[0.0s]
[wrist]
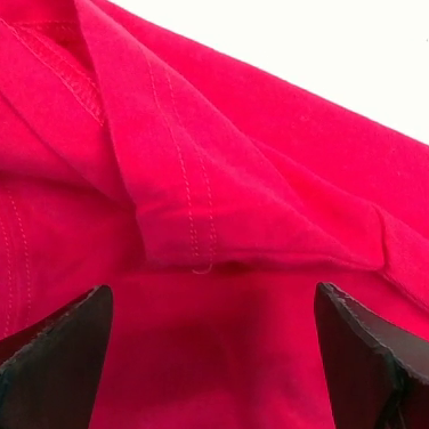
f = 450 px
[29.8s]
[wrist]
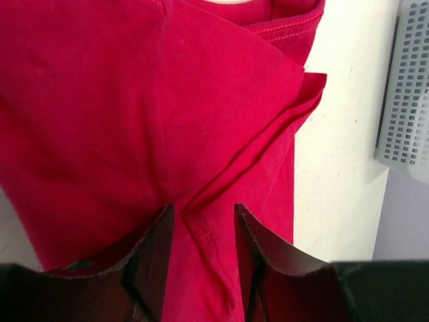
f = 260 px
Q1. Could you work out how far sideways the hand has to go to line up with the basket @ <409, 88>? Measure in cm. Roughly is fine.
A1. right: 32

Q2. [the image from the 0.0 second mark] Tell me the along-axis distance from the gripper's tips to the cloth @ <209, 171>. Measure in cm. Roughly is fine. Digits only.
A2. 2

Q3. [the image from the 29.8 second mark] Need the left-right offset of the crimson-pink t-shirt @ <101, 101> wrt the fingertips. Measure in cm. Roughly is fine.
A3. left: 4

